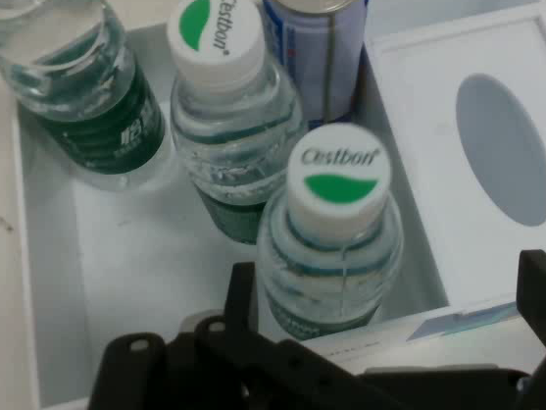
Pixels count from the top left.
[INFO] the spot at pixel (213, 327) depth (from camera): 13.8 cm.
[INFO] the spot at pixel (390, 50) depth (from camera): 32.0 cm.
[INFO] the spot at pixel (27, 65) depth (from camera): 25.9 cm.
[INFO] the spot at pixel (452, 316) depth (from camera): 27.3 cm.
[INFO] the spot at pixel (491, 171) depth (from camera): 29.6 cm.
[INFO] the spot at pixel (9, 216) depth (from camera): 38.0 cm.
